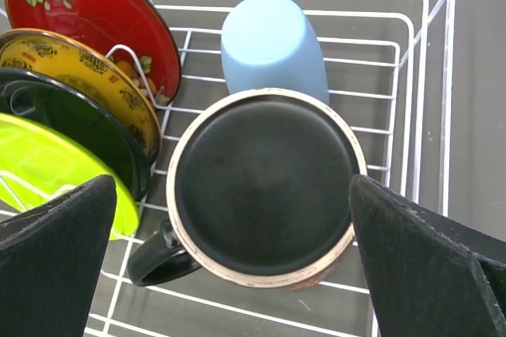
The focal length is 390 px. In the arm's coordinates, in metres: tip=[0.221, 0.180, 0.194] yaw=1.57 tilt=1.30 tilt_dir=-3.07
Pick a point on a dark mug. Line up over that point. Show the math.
Dark mug: pixel (262, 167)
Where the gripper would land: (256, 210)
Gap right in the picture ≈ 0.004 m
Gap up in the picture ≈ 0.022 m
Picture right, in the arm's axes = (cos(yaw), sin(yaw)) = (cos(1.57), sin(1.57)) = (0.001, 1.000)
Picture up, in the arm's axes = (-sin(yaw), cos(yaw)) = (-1.000, 0.001)
Move = gap right × picture right + gap up × picture up = 0.004 × (0.001, 1.000) + 0.022 × (-1.000, 0.001) = (-0.022, 0.004) m
Target = tip + move = (0.221, 0.180) + (-0.022, 0.004) = (0.199, 0.184) m
Distance to move = √((-0.022)² + 0.004²) = 0.022 m
Lined up already (within 0.02 m)? 0.022 ≥ 0.02, so no
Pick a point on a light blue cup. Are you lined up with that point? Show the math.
Light blue cup: pixel (271, 49)
Where the gripper would land: (256, 210)
Gap right in the picture ≈ 0.010 m
Gap up in the picture ≈ 0.095 m
Picture right, in the arm's axes = (cos(yaw), sin(yaw)) = (cos(1.57), sin(1.57)) = (0.001, 1.000)
Picture up, in the arm's axes = (-sin(yaw), cos(yaw)) = (-1.000, 0.001)
Move = gap right × picture right + gap up × picture up = 0.010 × (0.001, 1.000) + 0.095 × (-1.000, 0.001) = (-0.095, 0.010) m
Target = tip + move = (0.221, 0.180) + (-0.095, 0.010) = (0.126, 0.190) m
Distance to move = √((-0.095)² + 0.010²) = 0.096 m
Lined up (within 0.02 m)? 0.096 ≥ 0.02, so no
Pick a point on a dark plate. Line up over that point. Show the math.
Dark plate: pixel (27, 94)
Where the gripper would land: (256, 210)
Gap right in the picture ≈ -0.161 m
Gap up in the picture ≈ 0.089 m
Picture right, in the arm's axes = (cos(yaw), sin(yaw)) = (cos(1.57), sin(1.57)) = (0.001, 1.000)
Picture up, in the arm's axes = (-sin(yaw), cos(yaw)) = (-1.000, 0.001)
Move = gap right × picture right + gap up × picture up = -0.161 × (0.001, 1.000) + 0.089 × (-1.000, 0.001) = (-0.089, -0.161) m
Target = tip + move = (0.221, 0.180) + (-0.089, -0.161) = (0.132, 0.019) m
Distance to move = √((-0.089)² + (-0.161)²) = 0.184 m
Lined up already (within 0.02 m)? 0.184 ≥ 0.02, so no
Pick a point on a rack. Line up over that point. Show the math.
Rack: pixel (386, 49)
Where the gripper would land: (256, 210)
Gap right in the picture ≈ 0.097 m
Gap up in the picture ≈ 0.166 m
Picture right, in the arm's axes = (cos(yaw), sin(yaw)) = (cos(1.57), sin(1.57)) = (0.001, 1.000)
Picture up, in the arm's axes = (-sin(yaw), cos(yaw)) = (-1.000, 0.001)
Move = gap right × picture right + gap up × picture up = 0.097 × (0.001, 1.000) + 0.166 × (-1.000, 0.001) = (-0.166, 0.097) m
Target = tip + move = (0.221, 0.180) + (-0.166, 0.097) = (0.055, 0.277) m
Distance to move = √((-0.166)² + 0.097²) = 0.192 m
Lined up already (within 0.02 m)? 0.192 ≥ 0.02, so no
